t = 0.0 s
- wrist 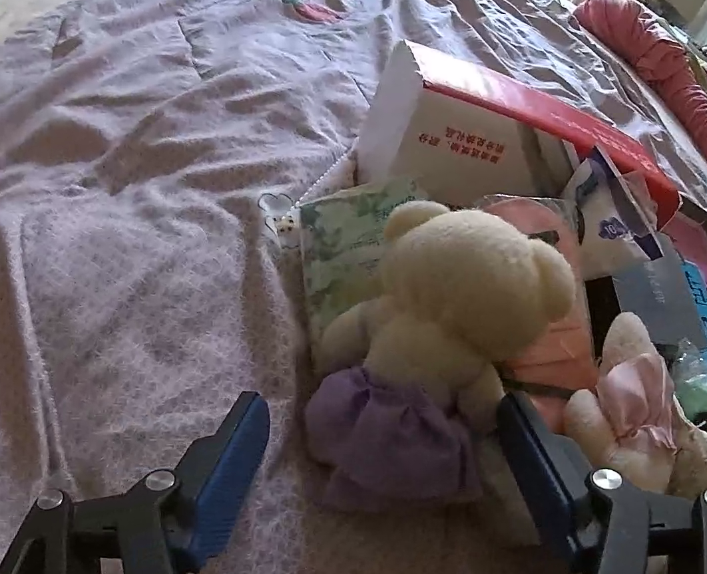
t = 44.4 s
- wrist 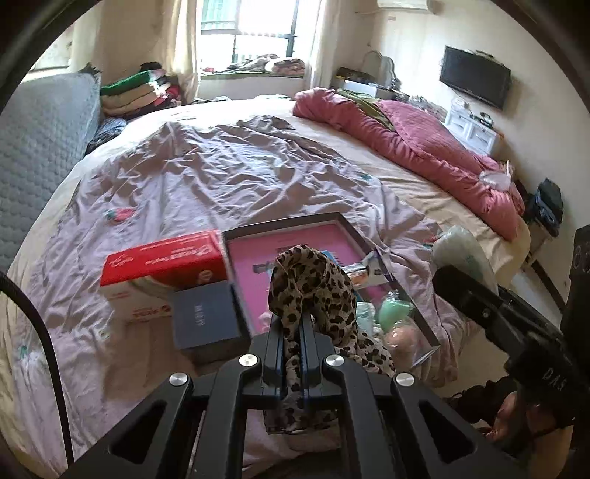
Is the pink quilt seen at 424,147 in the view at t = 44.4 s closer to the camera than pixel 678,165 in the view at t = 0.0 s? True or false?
false
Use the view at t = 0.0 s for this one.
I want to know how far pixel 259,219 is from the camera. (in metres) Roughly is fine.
about 0.17m
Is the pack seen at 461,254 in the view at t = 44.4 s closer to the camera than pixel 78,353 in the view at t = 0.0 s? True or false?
true
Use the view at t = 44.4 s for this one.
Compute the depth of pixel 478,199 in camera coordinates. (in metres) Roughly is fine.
about 0.57m
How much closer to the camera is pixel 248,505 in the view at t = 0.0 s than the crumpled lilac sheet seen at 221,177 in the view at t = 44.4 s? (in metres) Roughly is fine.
0.42m
